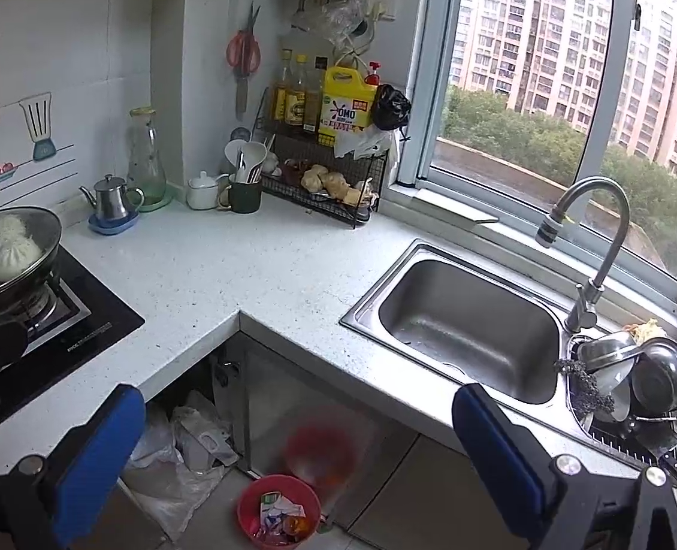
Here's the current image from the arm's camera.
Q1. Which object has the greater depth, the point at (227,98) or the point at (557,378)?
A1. The point at (227,98) is further.

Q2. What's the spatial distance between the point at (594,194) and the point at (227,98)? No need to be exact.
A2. My estimate is 105 cm.

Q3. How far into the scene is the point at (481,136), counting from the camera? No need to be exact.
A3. It's roughly 92 cm from the lens.

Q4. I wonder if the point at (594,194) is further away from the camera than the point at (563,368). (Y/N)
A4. Y

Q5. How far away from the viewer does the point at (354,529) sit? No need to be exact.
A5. The camera is 88 cm from the point at (354,529).

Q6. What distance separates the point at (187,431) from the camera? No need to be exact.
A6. 85 cm or so.

